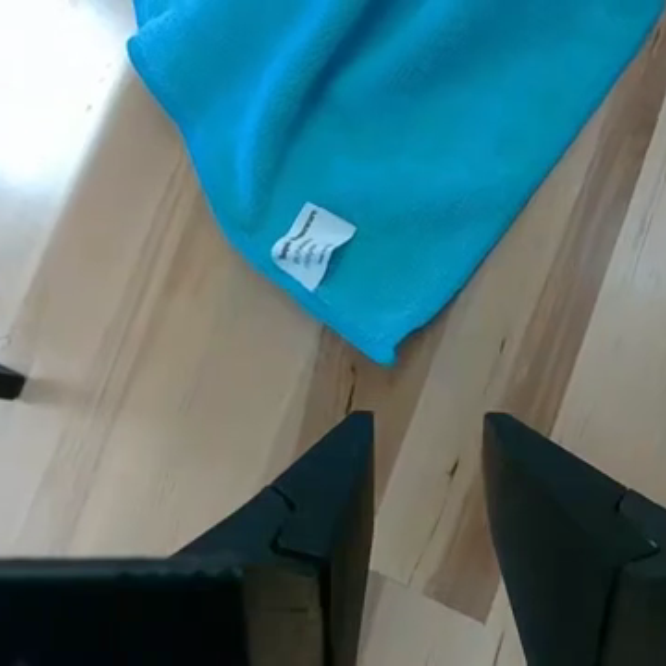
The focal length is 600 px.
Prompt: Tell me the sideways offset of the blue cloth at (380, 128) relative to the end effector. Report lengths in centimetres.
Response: In the left-right direction, the blue cloth at (380, 128) is displaced from the claw by 1.2 cm to the left.

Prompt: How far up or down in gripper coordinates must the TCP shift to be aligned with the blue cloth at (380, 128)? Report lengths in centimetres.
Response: The TCP, moving up or down in the gripper's own frame to center on the blue cloth at (380, 128), needs to go 5.3 cm up.

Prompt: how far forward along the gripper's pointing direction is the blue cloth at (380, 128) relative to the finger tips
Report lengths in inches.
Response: To be level with the blue cloth at (380, 128), the gripper must still advance 5.6 in.

